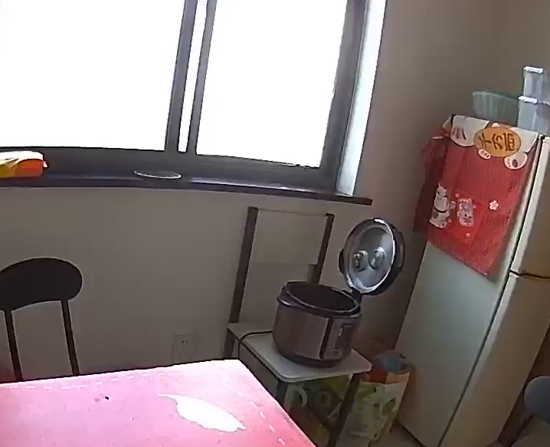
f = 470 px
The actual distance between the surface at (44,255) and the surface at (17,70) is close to 58 centimetres.
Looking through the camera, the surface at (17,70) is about 122 centimetres away.
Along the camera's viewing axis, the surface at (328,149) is 192 centimetres out.
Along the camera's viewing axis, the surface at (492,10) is 199 centimetres out.
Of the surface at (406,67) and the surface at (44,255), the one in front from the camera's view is the surface at (44,255).
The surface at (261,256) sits 170 centimetres from the camera.
